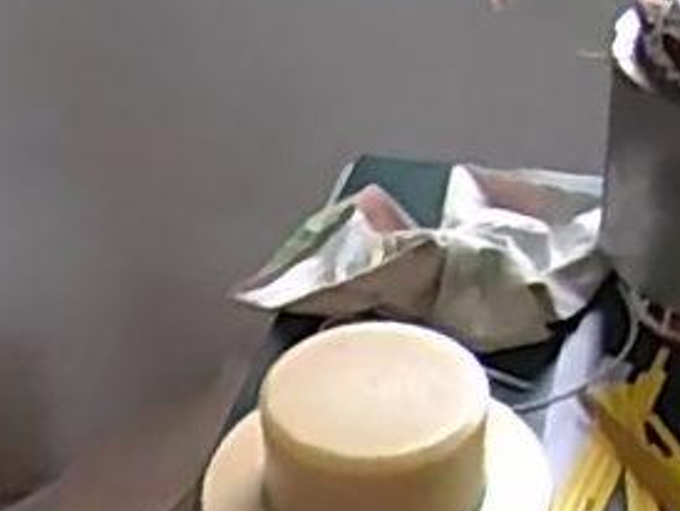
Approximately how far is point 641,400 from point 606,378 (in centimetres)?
2.0

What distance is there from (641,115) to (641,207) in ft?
0.188

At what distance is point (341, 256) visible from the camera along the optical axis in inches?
28.80

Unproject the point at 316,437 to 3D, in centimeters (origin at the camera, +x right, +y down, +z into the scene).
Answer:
(-0.7, 5.6, 46.2)

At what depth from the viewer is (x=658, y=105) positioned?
2.077ft

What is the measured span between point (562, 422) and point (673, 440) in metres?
0.050

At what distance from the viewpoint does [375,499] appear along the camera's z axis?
47.6 centimetres

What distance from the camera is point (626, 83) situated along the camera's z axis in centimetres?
63.7

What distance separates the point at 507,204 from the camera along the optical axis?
0.774 m

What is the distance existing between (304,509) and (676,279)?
0.270m

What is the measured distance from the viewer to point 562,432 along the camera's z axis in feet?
2.125

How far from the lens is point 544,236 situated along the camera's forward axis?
72.4cm

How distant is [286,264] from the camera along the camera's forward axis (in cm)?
76.1

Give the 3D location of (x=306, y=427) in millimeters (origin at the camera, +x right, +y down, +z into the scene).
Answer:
(-10, 53, 466)

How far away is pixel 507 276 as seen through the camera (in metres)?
0.677

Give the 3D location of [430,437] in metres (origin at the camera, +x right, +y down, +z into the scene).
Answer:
(0.027, 0.055, 0.450)

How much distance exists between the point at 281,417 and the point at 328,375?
0.82 inches
